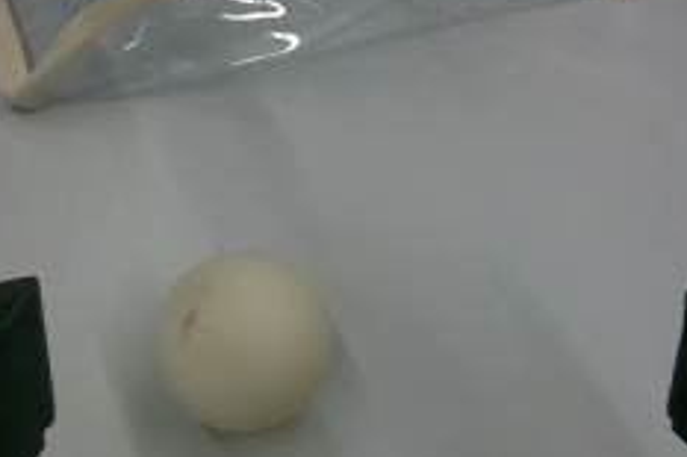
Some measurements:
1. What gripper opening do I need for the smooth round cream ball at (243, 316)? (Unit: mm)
Approx. 36 millimeters.
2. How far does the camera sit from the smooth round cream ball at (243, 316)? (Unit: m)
Approx. 0.127 meters.
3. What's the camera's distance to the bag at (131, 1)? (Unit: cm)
Approx. 17.6 centimeters.
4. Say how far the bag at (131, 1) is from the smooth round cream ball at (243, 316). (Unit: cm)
Approx. 10.2 centimeters.
